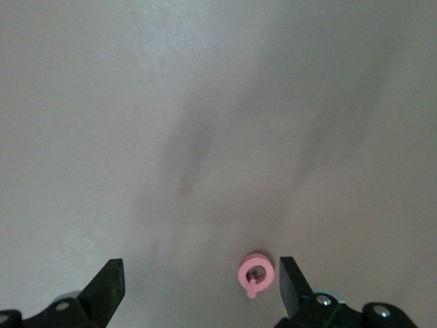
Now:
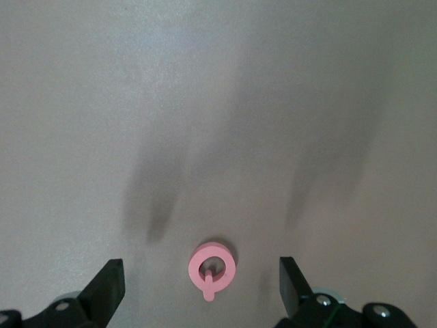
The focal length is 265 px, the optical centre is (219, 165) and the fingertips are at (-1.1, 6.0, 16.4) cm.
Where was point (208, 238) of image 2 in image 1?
[253, 250]
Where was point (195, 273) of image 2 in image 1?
[243, 278]
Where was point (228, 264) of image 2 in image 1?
[268, 271]
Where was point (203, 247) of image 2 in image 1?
[249, 258]
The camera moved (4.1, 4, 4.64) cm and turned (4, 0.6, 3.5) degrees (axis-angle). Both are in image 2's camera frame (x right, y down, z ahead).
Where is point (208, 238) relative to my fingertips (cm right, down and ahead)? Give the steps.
Match in image 1: (253, 250)
Lens distortion: small
Corrected for the turn = (253, 250) rotated by (-4, -0.6, -3.5) degrees = (257, 269)
Disparity in x = 257 - 208 = 49 px
Pixels from centre = 257 - 219 = 38 px
Depth = (focal length * move right - pixels from centre * move ahead) / disparity = (265 * 4.1 - 38 * 4.64) / 49 = (1086.5 - 176.32) / 49 = 910.18 / 49 = 18.6 cm
Right of the camera = (x - centre x) * depth / focal length = (208 - 219) * 18.6 / 265 = -0.8 cm
Down from the camera = (y - centre y) * depth / focal length = (238 - 165) * 18.6 / 265 = 5.1 cm
From the fingertips = (right, down, depth) - fingertips = (-0.8, 5.1, 18.6) - (-1.1, 6.0, 16.4) = (0.3, -0.9, 2.2) cm
Would the fingertips close on that exact spot? no
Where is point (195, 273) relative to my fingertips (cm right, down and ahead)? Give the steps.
Match in image 1: (243, 278)
Lens distortion: small
Corrected for the turn = (243, 278) rotated by (-4, -0.6, -3.5) degrees = (249, 299)
Disparity in x = 249 - 195 = 54 px
Pixels from centre = 249 - 219 = 30 px
Depth = (focal length * move right - pixels from centre * move ahead) / disparity = (265 * 4.1 - 30 * 4.64) / 54 = (1086.5 - 139.2) / 54 = 947.3 / 54 = 17.5 cm
Right of the camera = (x - centre x) * depth / focal length = (195 - 219) * 17.5 / 265 = -1.6 cm
Down from the camera = (y - centre y) * depth / focal length = (273 - 165) * 17.5 / 265 = 7.1 cm
From the fingertips = (right, down, depth) - fingertips = (-1.6, 7.1, 17.5) - (-1.1, 6.0, 16.4) = (-0.5, 1.1, 1.1) cm
Would the fingertips close on that exact spot? maybe
